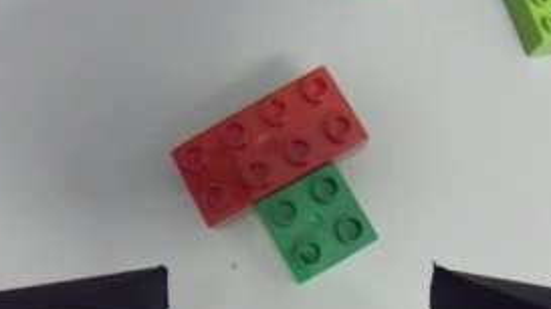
What's the grasp width for the green brick at x=323, y=227, in millimeters? Roughly is fine. Leave out the unit.
32
What's the minimum gripper opening that fits around the red brick at x=273, y=146, in millimeters? Roughly is fine. Leave out the unit.
30
